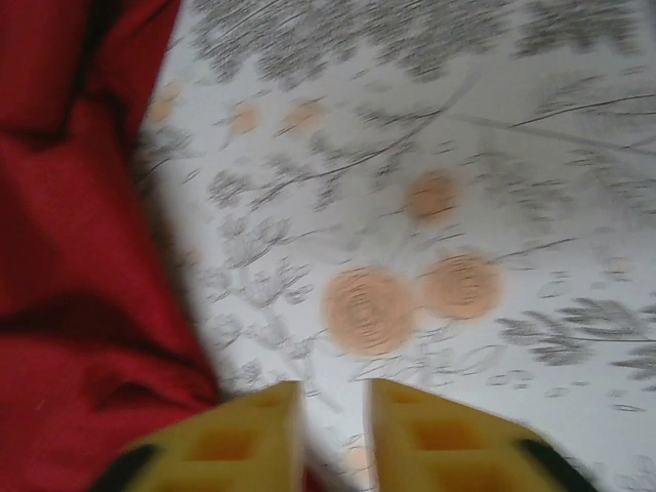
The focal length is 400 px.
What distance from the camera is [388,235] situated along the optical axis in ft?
0.559

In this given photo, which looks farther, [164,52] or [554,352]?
[164,52]

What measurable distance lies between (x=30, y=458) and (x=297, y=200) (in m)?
0.180

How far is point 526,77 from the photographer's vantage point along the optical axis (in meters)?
0.155

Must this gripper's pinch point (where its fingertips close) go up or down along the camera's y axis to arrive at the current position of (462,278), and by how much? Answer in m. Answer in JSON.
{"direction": "up", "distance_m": 0.022}

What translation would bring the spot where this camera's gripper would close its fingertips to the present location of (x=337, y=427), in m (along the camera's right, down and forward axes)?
(0.002, 0.046, 0.085)

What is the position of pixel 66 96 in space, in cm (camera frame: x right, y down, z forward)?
(-12.2, -6.8, 18.2)

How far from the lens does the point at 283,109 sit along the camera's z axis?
18.2 centimetres

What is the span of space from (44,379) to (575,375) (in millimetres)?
227

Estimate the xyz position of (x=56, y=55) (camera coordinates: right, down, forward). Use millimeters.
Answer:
(-121, -84, 175)

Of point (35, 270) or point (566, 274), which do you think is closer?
point (566, 274)

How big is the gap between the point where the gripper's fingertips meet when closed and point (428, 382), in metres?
0.087

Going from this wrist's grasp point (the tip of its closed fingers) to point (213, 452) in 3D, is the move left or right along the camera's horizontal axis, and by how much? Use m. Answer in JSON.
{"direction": "left", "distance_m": 0.022}

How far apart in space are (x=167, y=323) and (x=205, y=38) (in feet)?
0.449

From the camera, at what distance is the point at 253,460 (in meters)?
0.060

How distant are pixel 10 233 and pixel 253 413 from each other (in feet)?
0.573

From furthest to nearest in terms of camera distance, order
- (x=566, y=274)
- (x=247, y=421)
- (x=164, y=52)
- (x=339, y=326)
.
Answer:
(x=164, y=52) > (x=339, y=326) > (x=566, y=274) > (x=247, y=421)

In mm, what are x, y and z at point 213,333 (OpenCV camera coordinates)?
(-57, 43, 194)

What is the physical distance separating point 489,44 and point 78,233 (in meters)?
0.195

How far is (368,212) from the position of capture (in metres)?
0.173

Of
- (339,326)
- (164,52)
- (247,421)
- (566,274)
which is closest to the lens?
(247,421)

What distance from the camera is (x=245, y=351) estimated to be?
0.621ft

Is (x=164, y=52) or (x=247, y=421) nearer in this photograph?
(x=247, y=421)

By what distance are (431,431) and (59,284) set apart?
187 mm

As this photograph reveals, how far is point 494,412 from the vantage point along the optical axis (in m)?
0.161

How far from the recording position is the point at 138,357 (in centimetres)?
18.0

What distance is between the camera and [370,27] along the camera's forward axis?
170 millimetres
